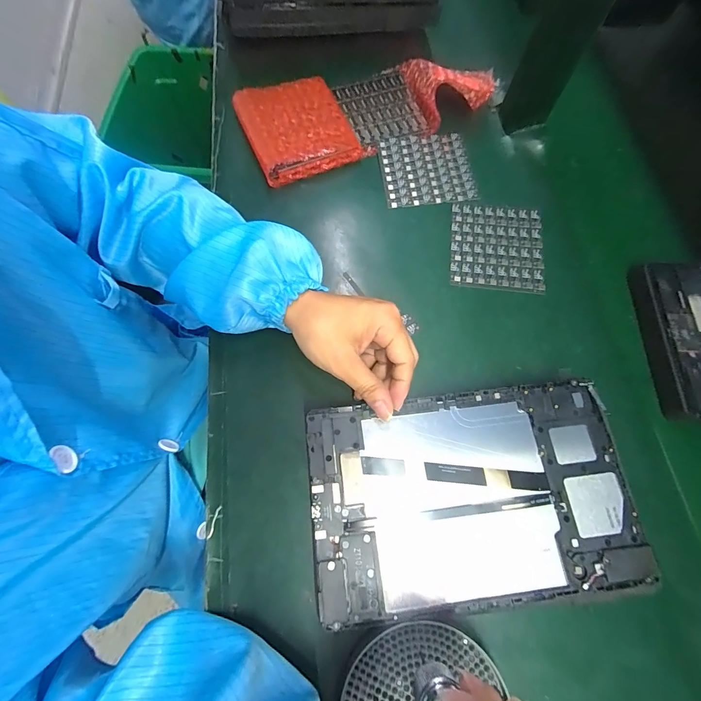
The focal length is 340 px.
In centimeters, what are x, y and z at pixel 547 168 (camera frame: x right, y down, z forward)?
(22.6, -20.9, 39.6)

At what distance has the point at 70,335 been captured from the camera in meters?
0.256

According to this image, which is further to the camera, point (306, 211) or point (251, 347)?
point (306, 211)

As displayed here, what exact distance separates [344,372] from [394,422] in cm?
6.2

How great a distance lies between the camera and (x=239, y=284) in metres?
0.250

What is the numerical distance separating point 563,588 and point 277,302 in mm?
290

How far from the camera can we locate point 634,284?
35.4 cm

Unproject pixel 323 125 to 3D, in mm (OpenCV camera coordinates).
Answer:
(-31, -254, 389)

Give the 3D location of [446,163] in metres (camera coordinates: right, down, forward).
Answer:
(0.111, -0.217, 0.400)

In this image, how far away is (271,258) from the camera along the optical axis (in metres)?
0.264

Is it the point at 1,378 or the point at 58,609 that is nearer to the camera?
the point at 1,378

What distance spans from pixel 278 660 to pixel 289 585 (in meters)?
0.044

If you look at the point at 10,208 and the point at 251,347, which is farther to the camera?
the point at 251,347

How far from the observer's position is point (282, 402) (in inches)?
12.38

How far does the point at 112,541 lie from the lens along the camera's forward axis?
28.3cm

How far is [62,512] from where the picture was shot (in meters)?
0.232

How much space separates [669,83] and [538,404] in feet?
2.727

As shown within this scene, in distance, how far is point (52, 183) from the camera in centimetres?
23.6

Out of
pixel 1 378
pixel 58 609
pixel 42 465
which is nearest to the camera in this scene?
pixel 1 378

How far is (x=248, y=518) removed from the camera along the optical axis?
27.5 cm

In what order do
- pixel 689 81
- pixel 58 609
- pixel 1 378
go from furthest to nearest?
pixel 689 81
pixel 58 609
pixel 1 378

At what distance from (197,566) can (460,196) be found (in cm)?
51.9

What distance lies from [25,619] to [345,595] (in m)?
0.206
